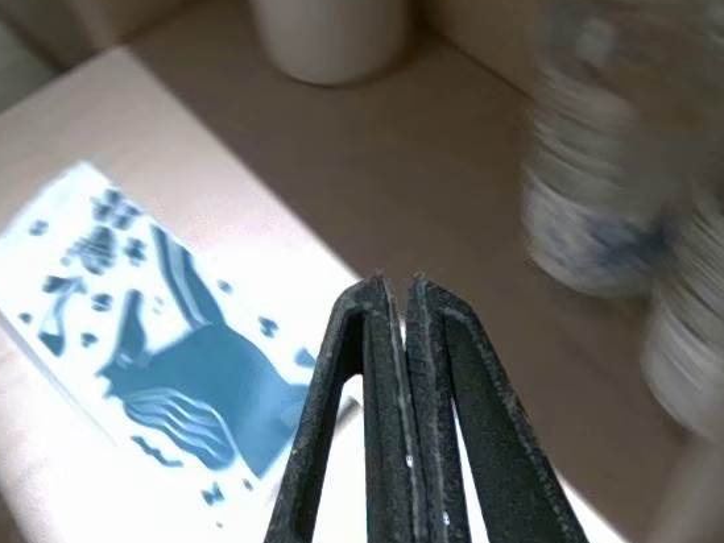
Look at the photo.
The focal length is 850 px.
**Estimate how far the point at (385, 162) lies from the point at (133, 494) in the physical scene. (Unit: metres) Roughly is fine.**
0.23

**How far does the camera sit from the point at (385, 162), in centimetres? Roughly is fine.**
49

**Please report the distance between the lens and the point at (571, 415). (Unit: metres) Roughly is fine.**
0.38

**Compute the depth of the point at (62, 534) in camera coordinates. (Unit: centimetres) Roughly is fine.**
38

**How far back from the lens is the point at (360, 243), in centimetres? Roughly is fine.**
46

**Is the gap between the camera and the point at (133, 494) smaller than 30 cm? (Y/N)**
N.

